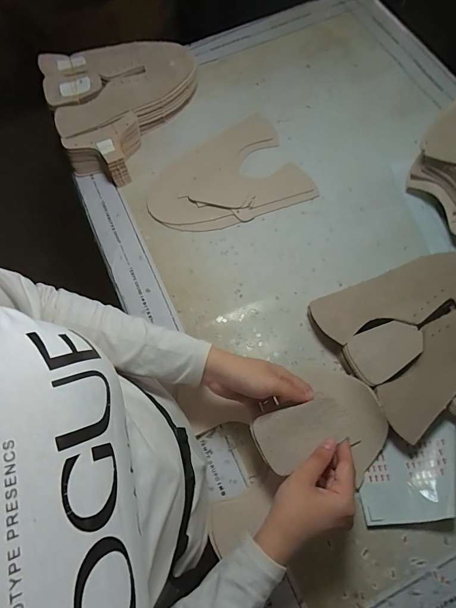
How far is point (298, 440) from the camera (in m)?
0.37
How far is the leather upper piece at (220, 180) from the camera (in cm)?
58.9
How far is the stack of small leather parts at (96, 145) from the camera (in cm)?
58.1
